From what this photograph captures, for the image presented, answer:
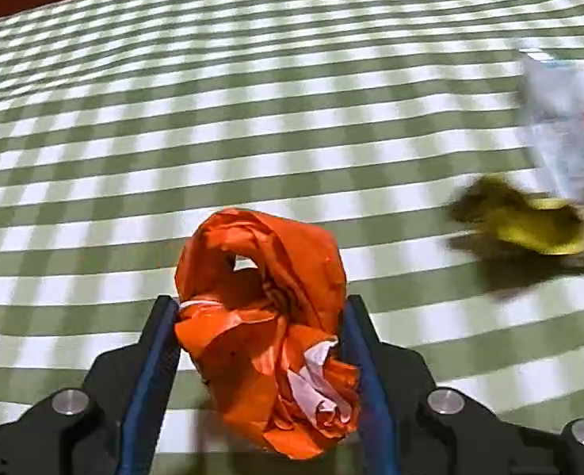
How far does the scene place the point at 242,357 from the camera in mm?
102

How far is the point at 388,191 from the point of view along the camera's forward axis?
20.4cm

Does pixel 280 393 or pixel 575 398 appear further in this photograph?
pixel 575 398

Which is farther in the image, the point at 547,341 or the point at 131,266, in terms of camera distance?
the point at 131,266

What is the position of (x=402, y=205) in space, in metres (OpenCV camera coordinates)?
(0.046, -0.013, 0.198)

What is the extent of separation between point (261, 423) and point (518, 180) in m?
0.158

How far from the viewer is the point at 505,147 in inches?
8.40

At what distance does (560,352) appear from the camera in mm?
149

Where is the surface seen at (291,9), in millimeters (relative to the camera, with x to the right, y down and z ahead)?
(1, -177, 352)

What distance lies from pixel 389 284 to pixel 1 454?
5.43 inches

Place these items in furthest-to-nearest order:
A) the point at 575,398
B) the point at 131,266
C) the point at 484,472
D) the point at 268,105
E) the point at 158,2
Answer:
the point at 158,2 → the point at 268,105 → the point at 131,266 → the point at 575,398 → the point at 484,472

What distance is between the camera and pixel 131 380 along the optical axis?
85 mm

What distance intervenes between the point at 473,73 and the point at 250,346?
221mm

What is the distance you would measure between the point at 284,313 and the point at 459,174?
132 mm

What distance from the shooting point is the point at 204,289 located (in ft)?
0.365

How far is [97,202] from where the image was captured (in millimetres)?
214

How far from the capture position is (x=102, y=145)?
241 mm

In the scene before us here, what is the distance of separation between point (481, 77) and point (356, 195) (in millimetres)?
117

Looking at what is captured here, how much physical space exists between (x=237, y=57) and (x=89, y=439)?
0.262 metres

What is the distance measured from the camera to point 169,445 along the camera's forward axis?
0.143 meters

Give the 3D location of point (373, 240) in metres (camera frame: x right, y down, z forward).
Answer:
(0.032, 0.001, 0.188)

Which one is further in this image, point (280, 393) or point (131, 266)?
point (131, 266)

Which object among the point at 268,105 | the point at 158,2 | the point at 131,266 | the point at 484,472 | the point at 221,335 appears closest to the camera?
the point at 484,472
